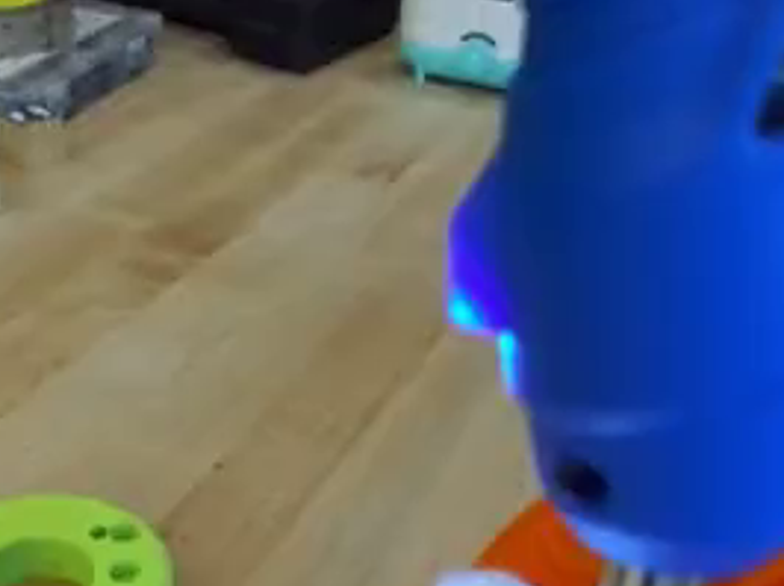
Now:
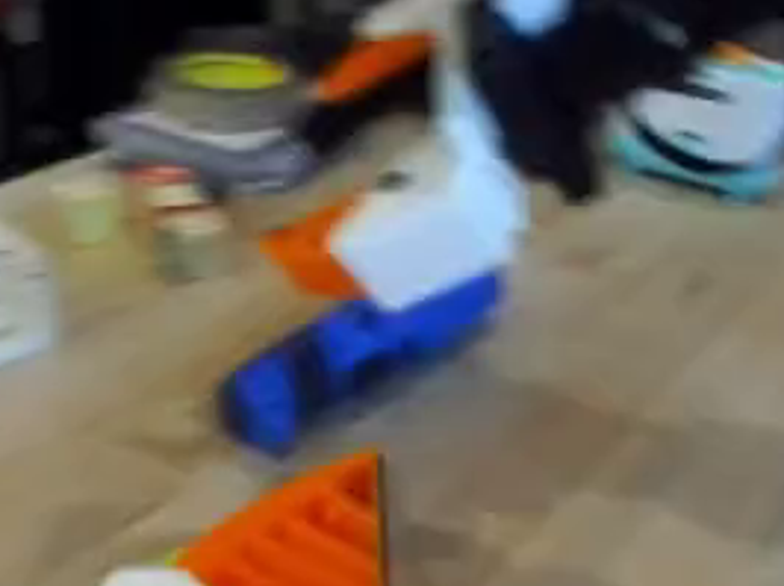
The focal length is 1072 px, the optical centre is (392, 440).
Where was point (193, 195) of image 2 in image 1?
out of view
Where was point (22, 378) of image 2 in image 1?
out of view
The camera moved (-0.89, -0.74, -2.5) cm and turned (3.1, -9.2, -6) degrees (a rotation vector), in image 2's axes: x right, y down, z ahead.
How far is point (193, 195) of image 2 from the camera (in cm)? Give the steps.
Match in image 1: out of view, so can't triangulate
Estimated depth: about 66.7 cm
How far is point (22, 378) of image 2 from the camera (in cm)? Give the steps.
Match in image 1: out of view, so can't triangulate
Estimated depth: about 53.9 cm
